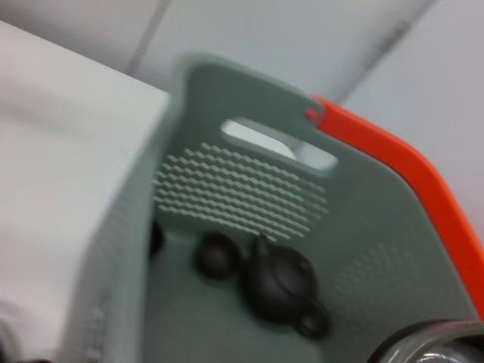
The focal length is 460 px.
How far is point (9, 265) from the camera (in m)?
0.34
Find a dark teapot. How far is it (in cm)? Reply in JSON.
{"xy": [277, 283], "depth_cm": 41.5}
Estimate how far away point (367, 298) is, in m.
0.41
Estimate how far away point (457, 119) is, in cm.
45.1
